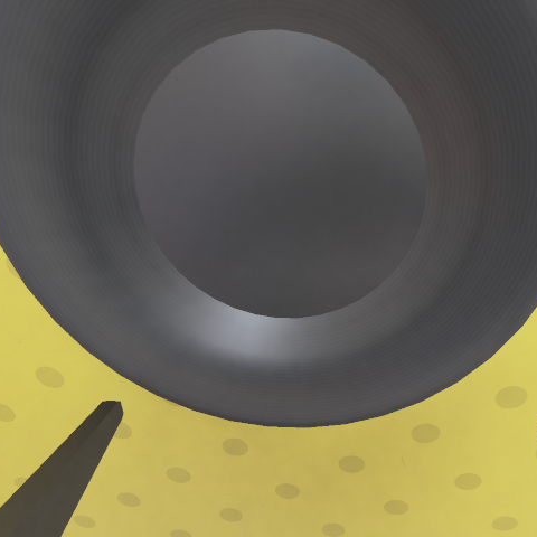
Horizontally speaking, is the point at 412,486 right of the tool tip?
yes

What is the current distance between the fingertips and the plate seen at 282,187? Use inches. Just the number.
2.5

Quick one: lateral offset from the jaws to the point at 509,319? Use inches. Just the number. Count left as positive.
-2.0

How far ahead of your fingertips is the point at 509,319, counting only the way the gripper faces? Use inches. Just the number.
0.8

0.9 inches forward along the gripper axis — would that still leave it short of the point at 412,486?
yes

